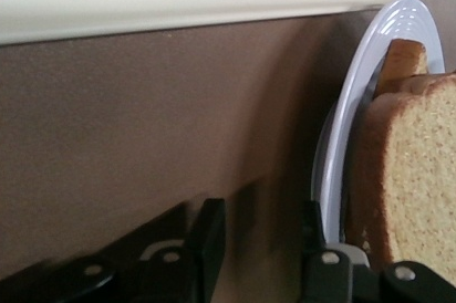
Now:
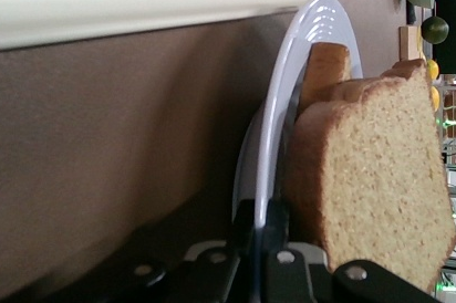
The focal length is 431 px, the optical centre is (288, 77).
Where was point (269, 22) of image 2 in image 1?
[357, 18]
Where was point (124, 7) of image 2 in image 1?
[257, 0]
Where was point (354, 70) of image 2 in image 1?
[432, 66]
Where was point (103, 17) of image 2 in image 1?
[243, 7]
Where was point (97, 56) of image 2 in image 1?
[237, 36]
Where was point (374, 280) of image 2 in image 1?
on the gripper
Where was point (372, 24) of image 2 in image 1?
out of view
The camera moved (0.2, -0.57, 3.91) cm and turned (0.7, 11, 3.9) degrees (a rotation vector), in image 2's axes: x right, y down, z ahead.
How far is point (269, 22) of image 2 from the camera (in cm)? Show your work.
Match in image 1: (357, 18)
Lens distortion: small
Without the rotation = (357, 18) rotated by (-0.7, -11, -3.9) degrees = (270, 22)
Parallax in x = 270 - 269 = 1 px, too small to triangulate
Estimated depth ≈ 23.4 cm
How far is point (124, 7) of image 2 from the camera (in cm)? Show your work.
Match in image 1: (257, 0)
Lens distortion: small
Without the rotation = (257, 0) rotated by (-0.7, -11, -3.9) degrees = (167, 8)
Parallax in x = 167 - 124 = 43 px
Pixels from centre = 167 - 288 = -121 px
Depth = (focal length · move right - pixels from centre · move ahead) / parallax = (431 · 0.2 - (-121) · 3.91) / 43 = (86.2 - (-473.11)) / 43 = 559.31 / 43 = 13.0 cm
